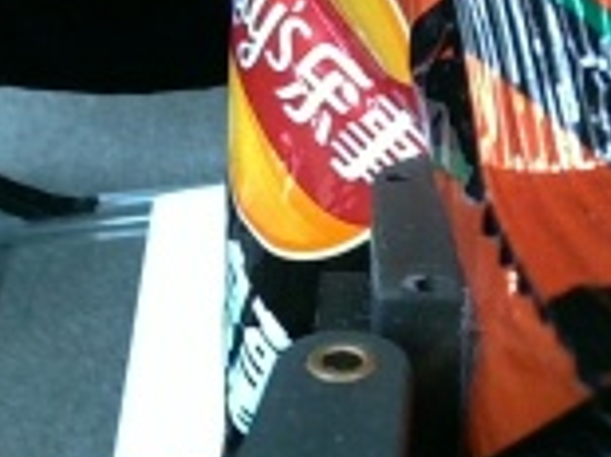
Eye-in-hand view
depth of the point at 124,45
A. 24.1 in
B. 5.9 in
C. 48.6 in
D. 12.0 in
C. 48.6 in
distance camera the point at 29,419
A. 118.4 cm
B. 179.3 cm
A. 118.4 cm
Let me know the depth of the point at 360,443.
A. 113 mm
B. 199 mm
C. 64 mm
C. 64 mm
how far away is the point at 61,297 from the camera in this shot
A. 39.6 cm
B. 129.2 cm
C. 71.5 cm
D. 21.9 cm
B. 129.2 cm
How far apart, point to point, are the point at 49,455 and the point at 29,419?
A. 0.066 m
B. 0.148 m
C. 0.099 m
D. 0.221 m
A. 0.066 m
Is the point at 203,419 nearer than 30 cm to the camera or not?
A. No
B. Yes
A. No
